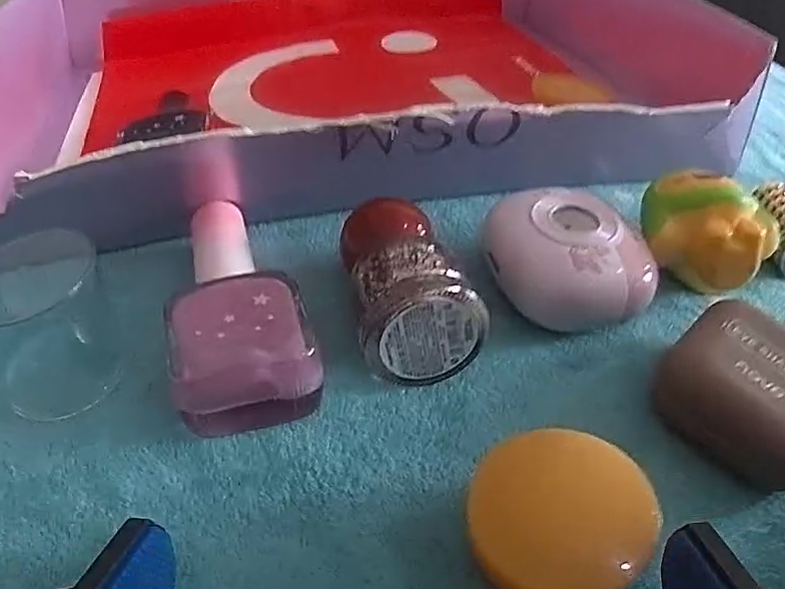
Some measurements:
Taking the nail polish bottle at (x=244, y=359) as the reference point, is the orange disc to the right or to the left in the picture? Right.
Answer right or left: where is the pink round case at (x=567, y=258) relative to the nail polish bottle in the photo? Right.
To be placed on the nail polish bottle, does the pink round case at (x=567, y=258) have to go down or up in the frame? Down.
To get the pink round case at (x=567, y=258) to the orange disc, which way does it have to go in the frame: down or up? Down.
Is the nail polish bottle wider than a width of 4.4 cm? No.
